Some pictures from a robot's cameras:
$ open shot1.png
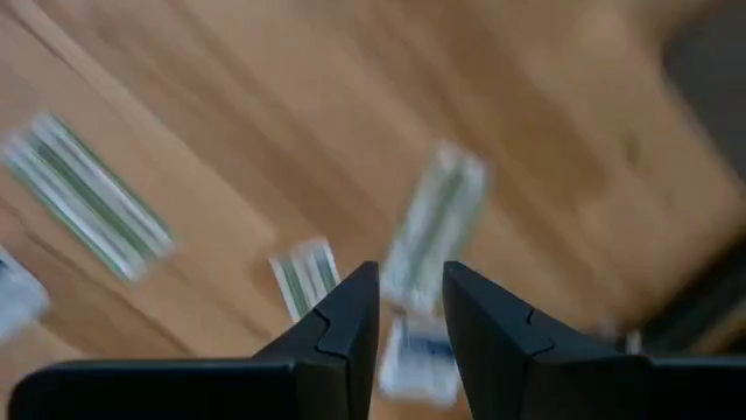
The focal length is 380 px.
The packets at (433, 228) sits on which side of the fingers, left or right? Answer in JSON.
{"answer": "right"}
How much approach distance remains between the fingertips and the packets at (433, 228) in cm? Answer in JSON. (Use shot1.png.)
{"answer_cm": 10.7}
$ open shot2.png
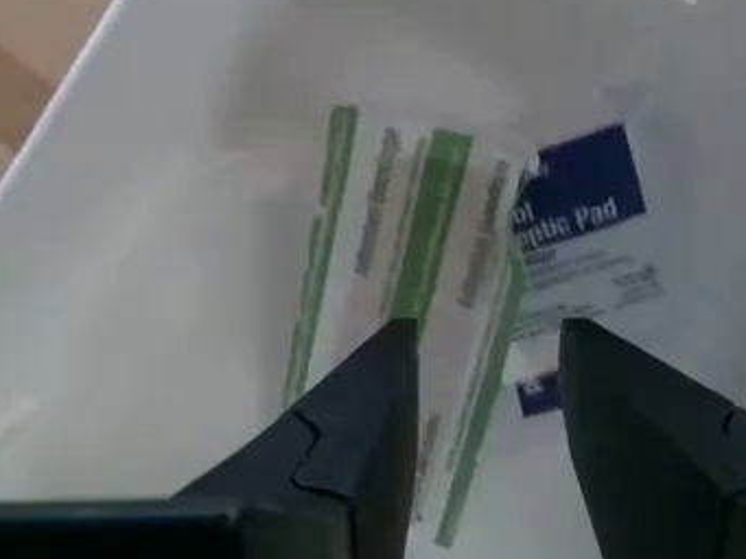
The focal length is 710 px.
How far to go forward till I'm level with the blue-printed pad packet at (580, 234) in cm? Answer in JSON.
{"answer_cm": 3.4}
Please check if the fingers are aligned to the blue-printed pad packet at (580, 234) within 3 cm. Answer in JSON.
{"answer": true}
